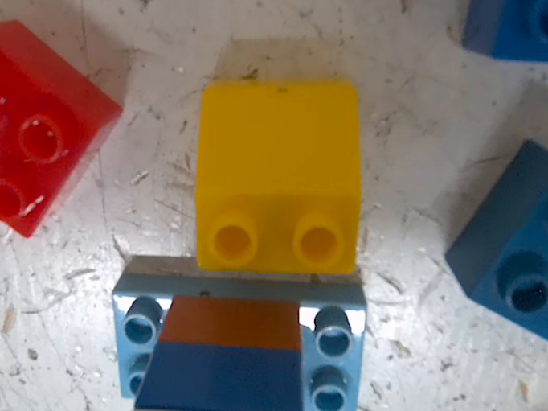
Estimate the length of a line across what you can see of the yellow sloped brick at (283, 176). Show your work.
Physical size ≈ 3.1 cm
Endpoints: (196, 176), (361, 176)
Size in pixels = 361 - 196 = 165 px
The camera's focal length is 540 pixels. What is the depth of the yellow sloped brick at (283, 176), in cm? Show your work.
Depth = focal length * physical size / size in pixels = 540 * 3.1 / 165 = 10.1 cm
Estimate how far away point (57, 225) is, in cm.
14.4
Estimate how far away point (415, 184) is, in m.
0.13
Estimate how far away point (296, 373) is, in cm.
9.9
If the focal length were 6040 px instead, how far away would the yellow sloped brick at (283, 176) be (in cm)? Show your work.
Depth = focal length * physical size / size in pixels = 6040 * 3.1 / 165 = 113.5 cm
